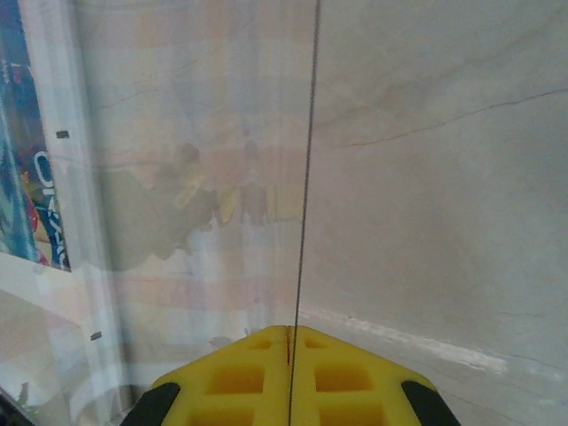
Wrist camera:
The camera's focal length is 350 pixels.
Find the distance between the surface at (514, 93) and the camera. Measure in cm. Roughly is fine. Leave out the unit. Answer: 11
Estimate the real-world distance between the surface at (128, 355) and the surface at (261, 289). Measure in cm. Roughly is fine. Leave out the unit. Answer: 16
Which is the more distant of the surface at (128, 355) and the surface at (565, 249)? Answer: surface at (128, 355)
